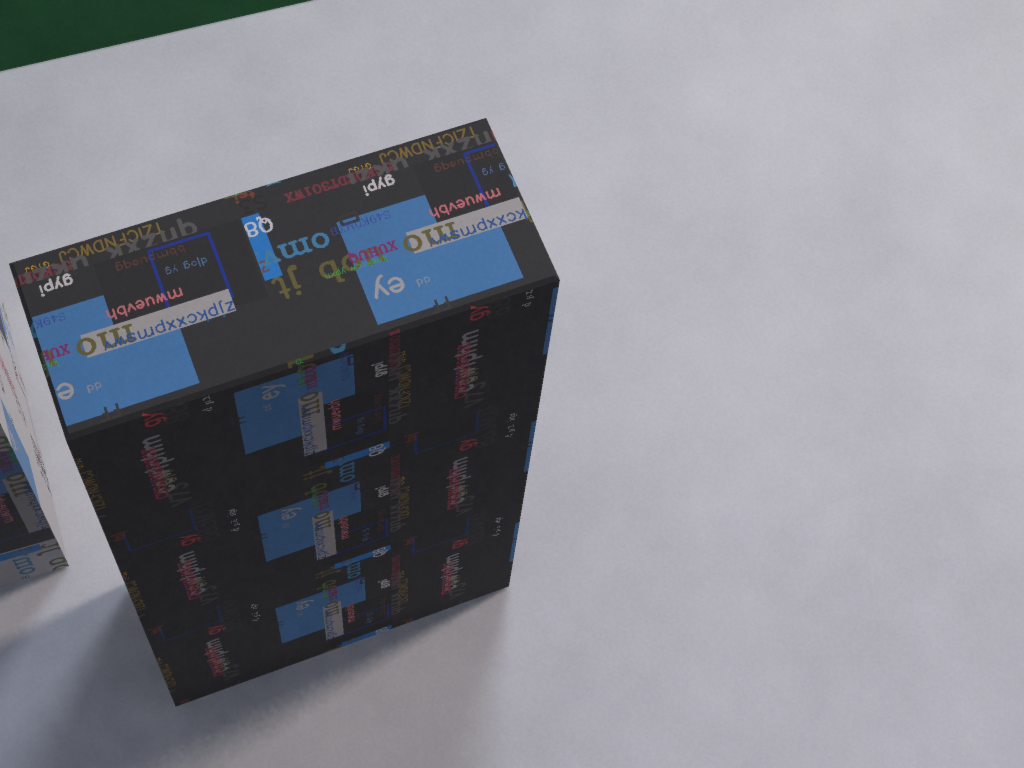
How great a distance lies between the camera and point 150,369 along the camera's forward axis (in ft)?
1.010

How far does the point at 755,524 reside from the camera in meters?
0.480

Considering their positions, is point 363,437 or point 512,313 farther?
point 363,437

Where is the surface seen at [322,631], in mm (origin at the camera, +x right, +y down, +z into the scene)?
(-45, 59, 443)

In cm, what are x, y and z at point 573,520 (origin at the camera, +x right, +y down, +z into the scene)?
(1.6, 3.5, 47.8)

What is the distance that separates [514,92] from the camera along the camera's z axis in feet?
1.745

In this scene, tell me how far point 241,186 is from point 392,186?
0.197 metres

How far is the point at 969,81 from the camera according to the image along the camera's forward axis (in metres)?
0.542

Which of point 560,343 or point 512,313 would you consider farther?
point 560,343

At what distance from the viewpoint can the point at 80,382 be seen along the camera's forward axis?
0.306m

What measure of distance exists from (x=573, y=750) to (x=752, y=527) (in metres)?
0.075

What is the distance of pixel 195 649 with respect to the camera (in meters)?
0.419

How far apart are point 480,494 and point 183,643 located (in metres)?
0.075

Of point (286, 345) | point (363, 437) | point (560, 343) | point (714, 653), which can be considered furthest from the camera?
point (560, 343)

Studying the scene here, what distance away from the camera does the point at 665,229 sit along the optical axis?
51.5cm

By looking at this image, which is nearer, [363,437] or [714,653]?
[363,437]

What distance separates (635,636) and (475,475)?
0.316 feet

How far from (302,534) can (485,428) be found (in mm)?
45

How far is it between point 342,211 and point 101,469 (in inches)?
2.38

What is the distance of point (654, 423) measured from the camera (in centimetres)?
49.0

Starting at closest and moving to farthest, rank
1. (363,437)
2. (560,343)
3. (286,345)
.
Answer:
(286,345) → (363,437) → (560,343)

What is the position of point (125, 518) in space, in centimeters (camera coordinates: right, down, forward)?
(-7.0, 2.5, 33.9)

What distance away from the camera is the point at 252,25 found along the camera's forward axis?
1.760ft
